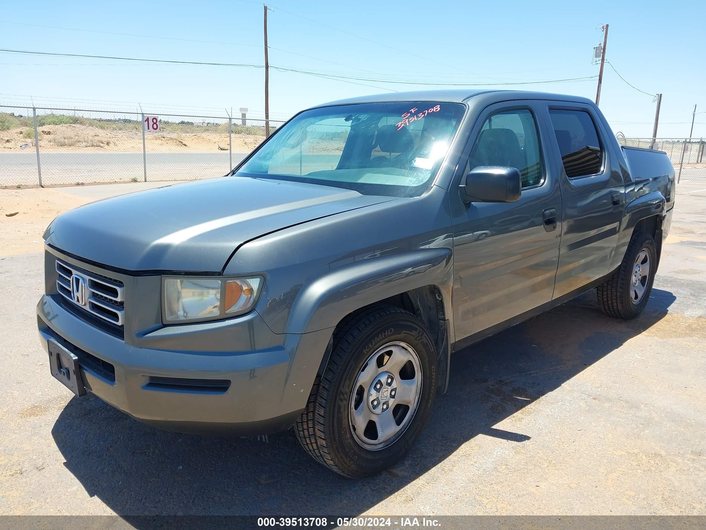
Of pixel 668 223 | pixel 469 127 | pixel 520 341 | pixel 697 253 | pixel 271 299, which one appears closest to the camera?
pixel 271 299

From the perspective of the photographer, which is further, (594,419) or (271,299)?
(594,419)

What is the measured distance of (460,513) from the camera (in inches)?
99.2

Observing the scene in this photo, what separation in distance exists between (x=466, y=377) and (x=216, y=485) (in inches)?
76.3

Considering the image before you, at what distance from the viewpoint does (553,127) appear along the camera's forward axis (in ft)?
12.8

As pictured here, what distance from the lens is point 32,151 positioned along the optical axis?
30.9 m

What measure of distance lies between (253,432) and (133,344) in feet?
1.99

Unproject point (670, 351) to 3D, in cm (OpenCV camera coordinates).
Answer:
(254, 69, 451)

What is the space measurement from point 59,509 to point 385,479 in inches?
58.7

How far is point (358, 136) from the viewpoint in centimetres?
361

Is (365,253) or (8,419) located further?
(8,419)

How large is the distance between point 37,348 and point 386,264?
9.98ft

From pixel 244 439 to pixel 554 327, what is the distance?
10.2ft

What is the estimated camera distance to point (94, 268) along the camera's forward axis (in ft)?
8.09

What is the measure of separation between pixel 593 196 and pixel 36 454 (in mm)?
3838

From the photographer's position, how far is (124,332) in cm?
230

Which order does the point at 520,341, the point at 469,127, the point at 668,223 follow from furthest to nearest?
the point at 668,223, the point at 520,341, the point at 469,127

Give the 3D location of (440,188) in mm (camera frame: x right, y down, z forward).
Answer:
(454, -398, 2943)

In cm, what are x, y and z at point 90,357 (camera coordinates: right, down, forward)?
(-116, 41, 250)

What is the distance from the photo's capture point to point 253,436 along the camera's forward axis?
240 centimetres

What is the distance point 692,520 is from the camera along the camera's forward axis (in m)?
2.49

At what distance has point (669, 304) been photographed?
5797mm

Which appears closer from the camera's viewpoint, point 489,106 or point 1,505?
point 1,505
